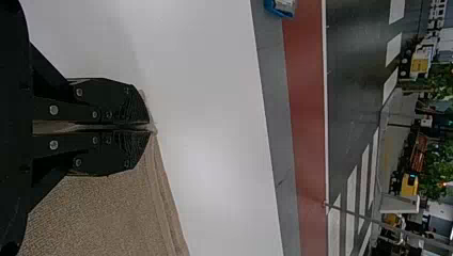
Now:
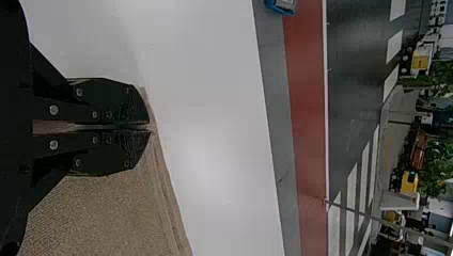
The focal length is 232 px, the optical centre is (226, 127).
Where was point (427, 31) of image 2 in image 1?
[426, 34]
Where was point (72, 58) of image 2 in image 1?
[70, 59]
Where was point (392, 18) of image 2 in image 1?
[391, 21]
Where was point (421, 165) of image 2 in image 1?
[421, 168]
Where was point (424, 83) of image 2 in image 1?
[423, 86]
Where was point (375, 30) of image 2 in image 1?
[374, 33]
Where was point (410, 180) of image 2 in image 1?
[410, 183]
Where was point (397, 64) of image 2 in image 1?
[397, 67]
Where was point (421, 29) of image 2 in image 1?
[420, 32]
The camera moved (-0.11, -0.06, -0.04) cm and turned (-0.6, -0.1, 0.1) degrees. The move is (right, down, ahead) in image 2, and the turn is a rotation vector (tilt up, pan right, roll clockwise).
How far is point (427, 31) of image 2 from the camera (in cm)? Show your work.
In image 1: (426, 34)
Lens distortion: small
With the camera's turn undone = (426, 34) rotated by (0.6, 0.1, -0.1) degrees = (427, 31)
Parallax in x = 427 − 427 = 0 px, too small to triangulate
Depth ≈ 948.7 cm
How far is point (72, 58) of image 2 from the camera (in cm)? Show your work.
In image 1: (70, 59)
Lens distortion: small
With the camera's turn undone = (70, 59) rotated by (0.6, 0.1, -0.1) degrees = (70, 57)
Parallax in x = 70 − 72 = -2 px, too small to triangulate
Depth ≈ 18.5 cm
